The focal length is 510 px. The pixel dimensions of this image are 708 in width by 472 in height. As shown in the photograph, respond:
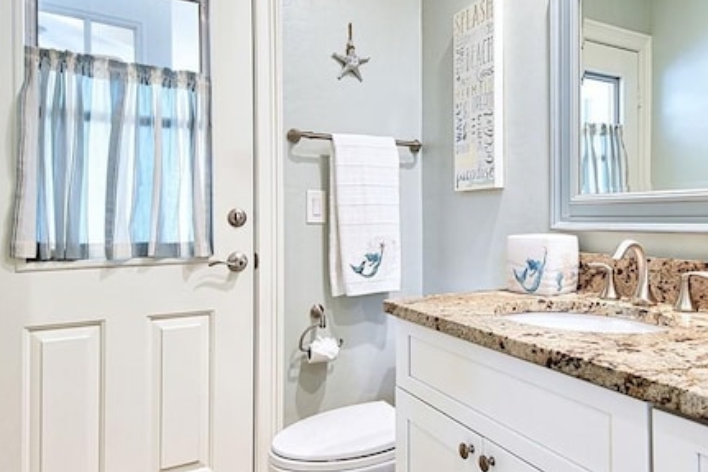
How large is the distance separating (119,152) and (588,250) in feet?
4.65

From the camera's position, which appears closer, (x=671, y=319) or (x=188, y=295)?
(x=671, y=319)

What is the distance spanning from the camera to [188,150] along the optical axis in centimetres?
174

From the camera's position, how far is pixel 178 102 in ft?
5.67

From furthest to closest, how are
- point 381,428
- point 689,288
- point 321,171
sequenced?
point 321,171 > point 381,428 > point 689,288

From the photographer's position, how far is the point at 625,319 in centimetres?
109

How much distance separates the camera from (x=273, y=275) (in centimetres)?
186

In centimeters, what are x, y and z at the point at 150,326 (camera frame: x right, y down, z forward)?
(-64, 29, 173)

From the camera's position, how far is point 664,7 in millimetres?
1158

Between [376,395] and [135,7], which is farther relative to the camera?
[376,395]

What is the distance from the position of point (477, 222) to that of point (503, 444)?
1.01m

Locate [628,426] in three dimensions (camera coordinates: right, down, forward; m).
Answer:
(0.36, 0.25, 0.64)

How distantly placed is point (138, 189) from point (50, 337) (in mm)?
497

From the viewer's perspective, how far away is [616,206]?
1255mm

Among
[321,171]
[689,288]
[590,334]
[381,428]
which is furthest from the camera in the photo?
[321,171]

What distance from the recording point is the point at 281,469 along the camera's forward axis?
1424mm

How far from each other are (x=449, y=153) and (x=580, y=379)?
1.33 metres

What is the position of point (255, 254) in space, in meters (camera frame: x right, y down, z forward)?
(-0.33, 0.06, 1.84)

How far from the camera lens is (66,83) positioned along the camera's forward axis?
63.3 inches

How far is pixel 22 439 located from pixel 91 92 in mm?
1019

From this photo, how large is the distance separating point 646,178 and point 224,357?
143 cm

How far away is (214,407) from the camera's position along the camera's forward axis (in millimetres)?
1804
